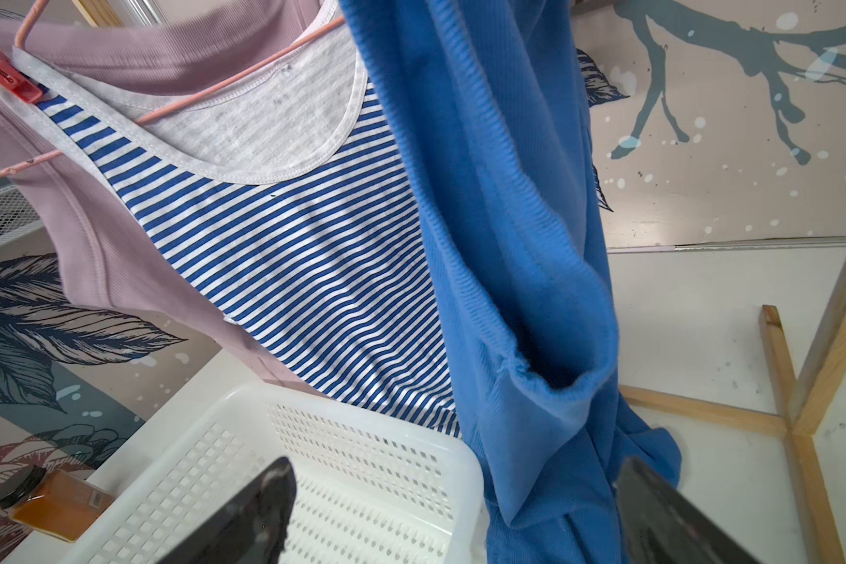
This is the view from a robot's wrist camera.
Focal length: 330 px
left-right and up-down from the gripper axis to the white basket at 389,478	6.6 cm left, 21.7 cm down.
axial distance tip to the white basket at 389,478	14.8 cm.
